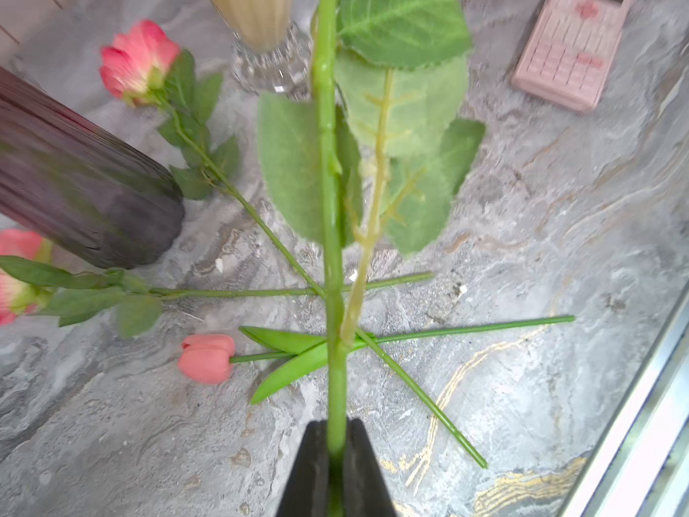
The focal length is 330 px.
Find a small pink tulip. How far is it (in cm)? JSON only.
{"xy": [206, 358], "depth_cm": 25.7}
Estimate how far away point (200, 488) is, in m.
0.263
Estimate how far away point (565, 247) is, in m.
0.292
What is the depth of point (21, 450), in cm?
27.9
